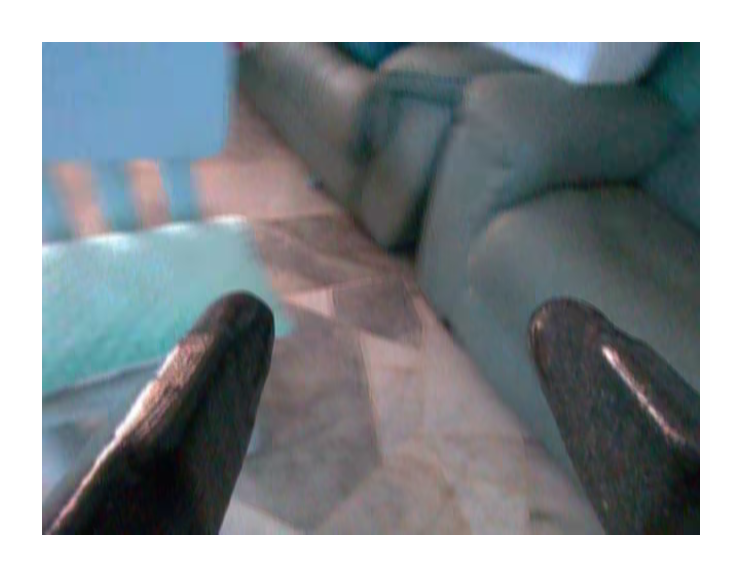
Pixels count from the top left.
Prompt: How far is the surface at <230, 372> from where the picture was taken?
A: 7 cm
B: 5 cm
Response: A

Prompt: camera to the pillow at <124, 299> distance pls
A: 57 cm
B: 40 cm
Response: A

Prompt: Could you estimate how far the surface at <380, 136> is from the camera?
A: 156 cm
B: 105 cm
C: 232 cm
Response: B

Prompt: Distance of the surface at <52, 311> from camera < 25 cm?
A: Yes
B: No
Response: B

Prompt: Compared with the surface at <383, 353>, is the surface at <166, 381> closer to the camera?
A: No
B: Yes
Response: B

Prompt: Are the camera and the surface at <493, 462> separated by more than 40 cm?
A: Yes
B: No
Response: A

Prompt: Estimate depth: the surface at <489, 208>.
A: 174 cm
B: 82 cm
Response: B

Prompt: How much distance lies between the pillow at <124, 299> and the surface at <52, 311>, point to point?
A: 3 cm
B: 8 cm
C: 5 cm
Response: B

